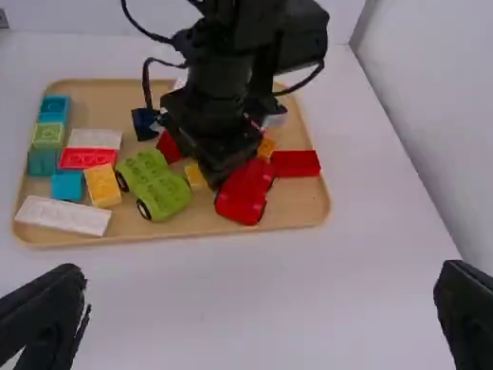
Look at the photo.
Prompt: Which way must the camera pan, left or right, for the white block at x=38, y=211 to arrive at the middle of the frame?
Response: left

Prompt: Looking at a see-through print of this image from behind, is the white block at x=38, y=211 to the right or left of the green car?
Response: right

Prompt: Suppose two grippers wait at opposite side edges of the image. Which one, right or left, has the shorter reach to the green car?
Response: left

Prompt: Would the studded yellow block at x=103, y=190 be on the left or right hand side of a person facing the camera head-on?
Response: right

